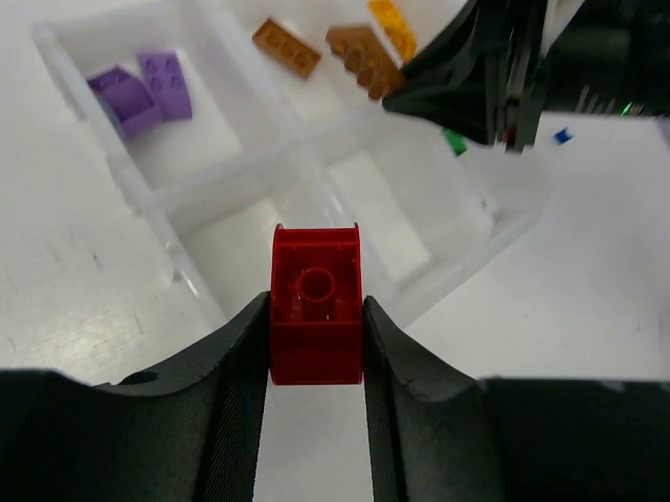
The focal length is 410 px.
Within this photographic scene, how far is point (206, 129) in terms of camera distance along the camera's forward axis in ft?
1.190

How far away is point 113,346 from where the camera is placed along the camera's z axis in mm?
305

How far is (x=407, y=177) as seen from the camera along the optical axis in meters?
0.398

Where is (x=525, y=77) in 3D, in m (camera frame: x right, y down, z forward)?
(0.085, -0.078, 0.181)

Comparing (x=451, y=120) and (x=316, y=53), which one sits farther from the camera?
(x=316, y=53)

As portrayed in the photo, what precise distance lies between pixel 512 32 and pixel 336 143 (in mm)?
186

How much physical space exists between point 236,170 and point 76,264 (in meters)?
0.144

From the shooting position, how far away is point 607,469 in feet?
0.096

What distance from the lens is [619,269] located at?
0.541 metres

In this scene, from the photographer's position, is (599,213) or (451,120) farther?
(599,213)

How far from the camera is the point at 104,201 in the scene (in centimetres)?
32.3

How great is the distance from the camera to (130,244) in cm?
32.4

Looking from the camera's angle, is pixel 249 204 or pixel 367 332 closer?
pixel 367 332

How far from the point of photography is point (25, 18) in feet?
1.081

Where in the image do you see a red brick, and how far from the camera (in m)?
[316,303], 0.136 m

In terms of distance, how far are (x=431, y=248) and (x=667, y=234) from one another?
17.00 inches

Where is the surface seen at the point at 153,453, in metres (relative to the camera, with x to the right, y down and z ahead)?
(-0.025, 0.028, 0.056)

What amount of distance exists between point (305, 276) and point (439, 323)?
0.309 m
